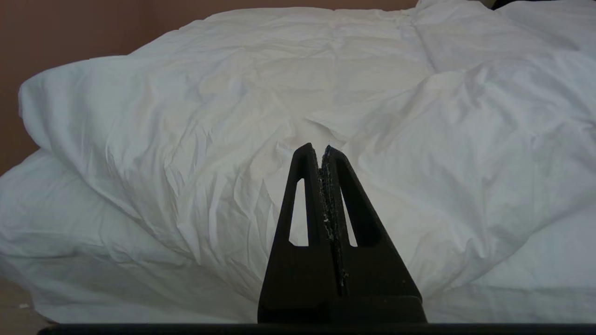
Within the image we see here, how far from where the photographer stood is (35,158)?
671 mm

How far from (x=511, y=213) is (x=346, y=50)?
2.844ft

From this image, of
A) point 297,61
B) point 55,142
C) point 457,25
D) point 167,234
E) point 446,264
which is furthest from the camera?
point 457,25

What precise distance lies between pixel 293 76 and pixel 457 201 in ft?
2.08

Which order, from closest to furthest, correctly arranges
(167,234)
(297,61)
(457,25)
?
1. (167,234)
2. (297,61)
3. (457,25)

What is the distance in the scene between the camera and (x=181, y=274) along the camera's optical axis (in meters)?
0.54

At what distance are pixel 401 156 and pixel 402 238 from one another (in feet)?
0.43

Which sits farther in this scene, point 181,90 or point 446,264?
point 181,90

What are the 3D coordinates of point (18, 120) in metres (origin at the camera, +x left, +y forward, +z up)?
(1.241, 1.345, 0.232)

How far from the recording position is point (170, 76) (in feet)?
2.52

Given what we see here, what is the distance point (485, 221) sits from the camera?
1.412 feet

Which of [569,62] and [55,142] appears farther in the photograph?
[55,142]

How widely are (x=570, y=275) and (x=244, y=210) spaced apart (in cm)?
50.0

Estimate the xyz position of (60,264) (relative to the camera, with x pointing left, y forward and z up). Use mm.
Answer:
(456, 583, -177)

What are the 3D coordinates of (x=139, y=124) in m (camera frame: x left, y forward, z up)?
(0.306, 0.587, 0.091)

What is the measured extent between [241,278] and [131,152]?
0.32 m

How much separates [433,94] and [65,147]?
28.03 inches

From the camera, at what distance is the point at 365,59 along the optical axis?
1.02m

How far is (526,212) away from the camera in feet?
1.40

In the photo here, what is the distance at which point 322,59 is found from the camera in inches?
40.90

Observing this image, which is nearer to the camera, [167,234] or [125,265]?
[167,234]

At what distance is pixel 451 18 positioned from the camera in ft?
4.40

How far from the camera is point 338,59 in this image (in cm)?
103.8
